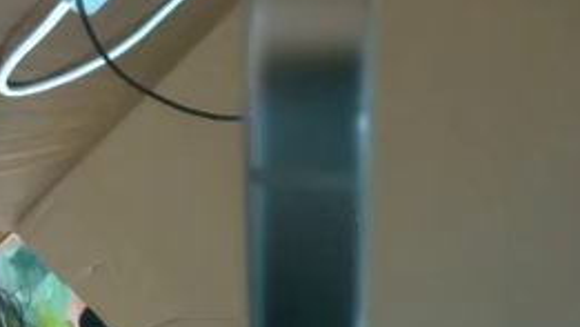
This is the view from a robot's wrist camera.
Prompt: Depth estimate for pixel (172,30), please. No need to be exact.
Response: Roughly 31 in

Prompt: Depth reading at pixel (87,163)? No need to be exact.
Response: Roughly 37 in

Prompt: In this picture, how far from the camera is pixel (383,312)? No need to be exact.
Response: Roughly 35 in

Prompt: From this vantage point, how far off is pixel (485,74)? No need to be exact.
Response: Roughly 33 in

